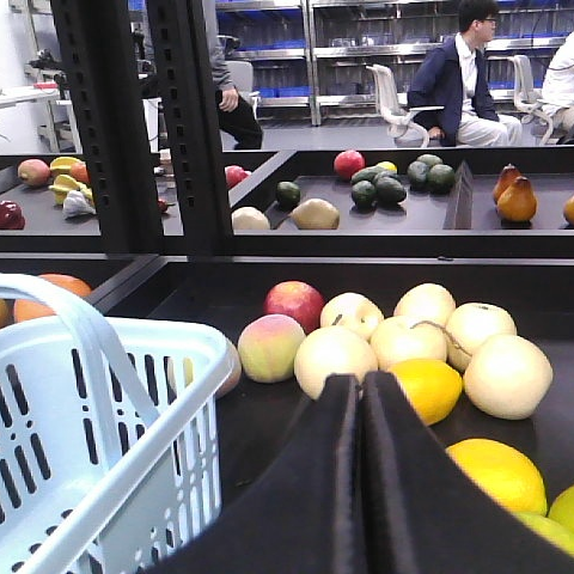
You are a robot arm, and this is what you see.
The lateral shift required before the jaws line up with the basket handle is 12.8 cm left.
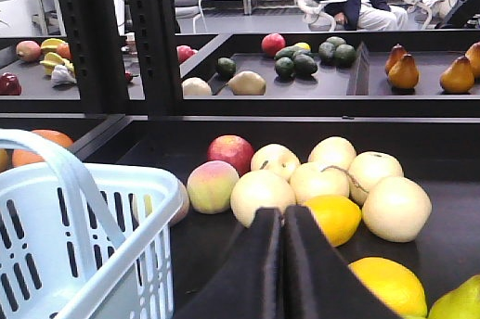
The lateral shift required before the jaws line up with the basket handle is 13.1 cm left.
